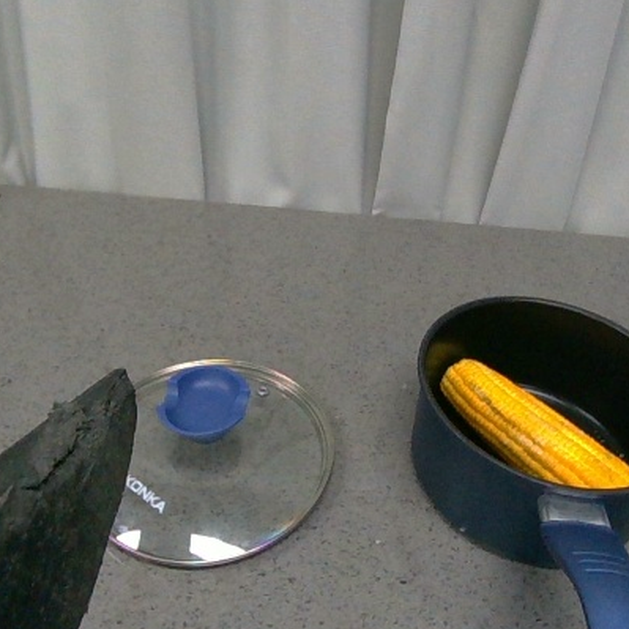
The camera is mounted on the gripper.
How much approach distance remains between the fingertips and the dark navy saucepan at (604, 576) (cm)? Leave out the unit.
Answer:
9.7
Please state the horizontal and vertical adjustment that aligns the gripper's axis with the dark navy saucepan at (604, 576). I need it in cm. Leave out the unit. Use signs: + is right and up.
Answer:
[+11.1, -19.0]
